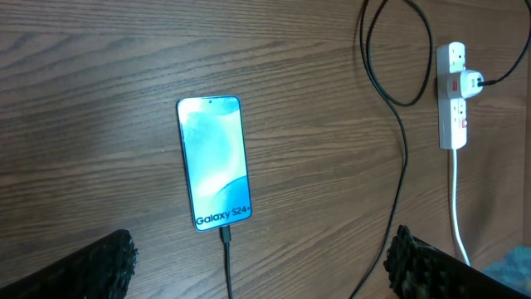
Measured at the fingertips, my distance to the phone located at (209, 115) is 24 cm.
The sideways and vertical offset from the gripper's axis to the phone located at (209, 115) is 7 cm left and 3 cm down.
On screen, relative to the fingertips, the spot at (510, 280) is lower.
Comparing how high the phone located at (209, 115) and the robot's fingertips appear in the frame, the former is higher.
